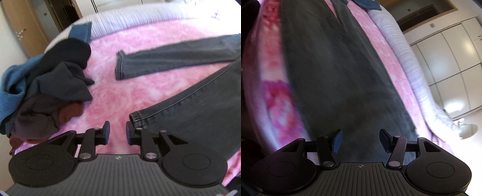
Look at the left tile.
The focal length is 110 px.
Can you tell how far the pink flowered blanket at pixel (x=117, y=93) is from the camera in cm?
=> 26.7 centimeters
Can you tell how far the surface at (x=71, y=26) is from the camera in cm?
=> 63.7 centimeters
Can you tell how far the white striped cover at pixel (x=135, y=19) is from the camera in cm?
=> 58.5 centimeters
